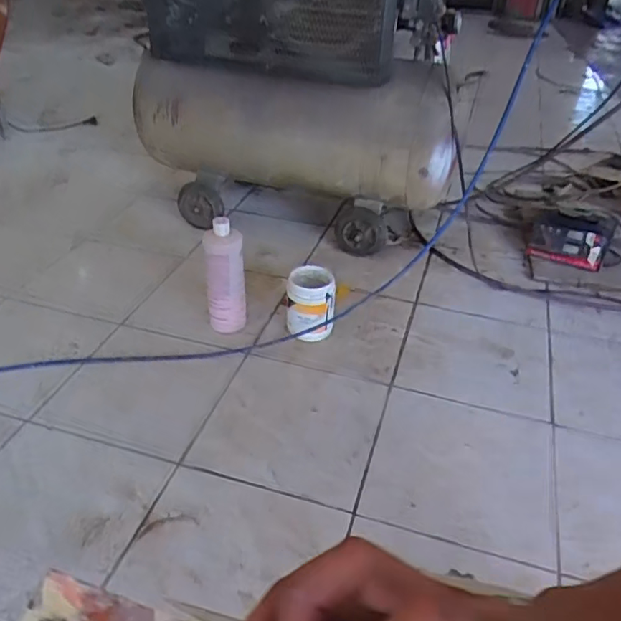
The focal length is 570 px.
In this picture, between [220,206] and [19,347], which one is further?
[220,206]

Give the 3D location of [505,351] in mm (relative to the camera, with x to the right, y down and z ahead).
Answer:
(438, 92, 1274)

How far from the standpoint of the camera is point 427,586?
0.230 m

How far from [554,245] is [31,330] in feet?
4.589

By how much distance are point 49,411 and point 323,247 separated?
96.5 cm

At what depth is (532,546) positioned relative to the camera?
2.819 feet

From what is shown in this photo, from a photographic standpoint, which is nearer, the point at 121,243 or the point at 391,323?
the point at 391,323

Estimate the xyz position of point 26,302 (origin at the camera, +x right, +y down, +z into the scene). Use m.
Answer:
(-0.715, -0.021, 1.432)

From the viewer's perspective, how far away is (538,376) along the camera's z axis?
4.015 feet

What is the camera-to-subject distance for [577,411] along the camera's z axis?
3.757 feet

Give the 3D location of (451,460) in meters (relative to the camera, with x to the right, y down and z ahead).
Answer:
(0.247, 0.263, 0.996)

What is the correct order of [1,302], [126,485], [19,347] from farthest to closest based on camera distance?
[1,302] > [19,347] > [126,485]

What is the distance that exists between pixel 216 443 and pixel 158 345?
373 mm

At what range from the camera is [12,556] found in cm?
84.3

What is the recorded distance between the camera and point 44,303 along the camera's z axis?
4.643 feet

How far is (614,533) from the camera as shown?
0.876 m

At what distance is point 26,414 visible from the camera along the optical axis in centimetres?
109.0

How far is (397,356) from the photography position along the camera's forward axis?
128.2 centimetres

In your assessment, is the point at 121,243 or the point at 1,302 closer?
the point at 1,302

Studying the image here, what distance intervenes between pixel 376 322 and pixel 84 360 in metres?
0.668

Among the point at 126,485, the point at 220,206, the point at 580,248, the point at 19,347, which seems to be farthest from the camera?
the point at 220,206

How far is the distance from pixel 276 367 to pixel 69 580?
3.206 ft

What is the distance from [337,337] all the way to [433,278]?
417mm
